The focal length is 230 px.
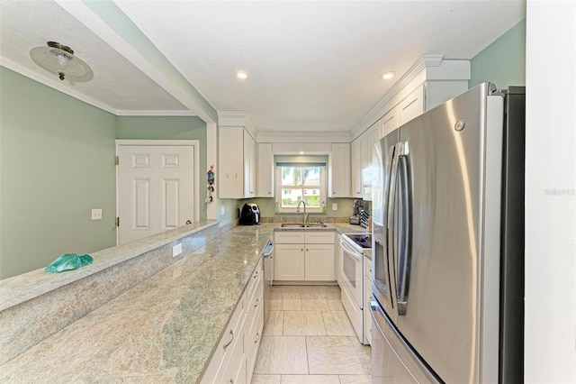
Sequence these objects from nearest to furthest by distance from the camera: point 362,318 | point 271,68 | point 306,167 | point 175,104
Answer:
1. point 271,68
2. point 362,318
3. point 175,104
4. point 306,167

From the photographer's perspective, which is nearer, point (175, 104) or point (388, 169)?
point (388, 169)

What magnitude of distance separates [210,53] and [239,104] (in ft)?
3.10

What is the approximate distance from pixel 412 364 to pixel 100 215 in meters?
3.17

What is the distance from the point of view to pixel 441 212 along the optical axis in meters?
0.87

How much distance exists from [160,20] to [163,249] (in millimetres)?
1406

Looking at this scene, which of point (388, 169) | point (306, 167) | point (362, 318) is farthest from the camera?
point (306, 167)

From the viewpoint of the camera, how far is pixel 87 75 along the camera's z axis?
4.85 ft

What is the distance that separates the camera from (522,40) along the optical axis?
1.30m

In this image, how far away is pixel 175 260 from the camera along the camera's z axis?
1.81m

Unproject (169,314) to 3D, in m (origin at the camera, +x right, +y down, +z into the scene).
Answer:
(-0.51, 0.53, 1.02)

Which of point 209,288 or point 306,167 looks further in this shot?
point 306,167

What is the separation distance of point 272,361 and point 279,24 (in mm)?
2433

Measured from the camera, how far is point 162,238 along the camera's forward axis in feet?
5.63

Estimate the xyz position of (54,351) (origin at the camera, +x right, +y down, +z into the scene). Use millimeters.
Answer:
(-781, 531, 786)

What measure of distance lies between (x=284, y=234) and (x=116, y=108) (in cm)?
267

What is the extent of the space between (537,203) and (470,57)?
1.54 m

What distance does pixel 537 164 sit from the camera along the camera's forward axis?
1.99 ft

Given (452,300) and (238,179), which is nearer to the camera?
(452,300)

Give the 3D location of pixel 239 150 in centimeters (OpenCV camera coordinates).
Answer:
(-59, -51, 290)

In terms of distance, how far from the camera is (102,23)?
1113 mm

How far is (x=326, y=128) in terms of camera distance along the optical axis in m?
3.53

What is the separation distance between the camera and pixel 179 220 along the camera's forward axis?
2875mm
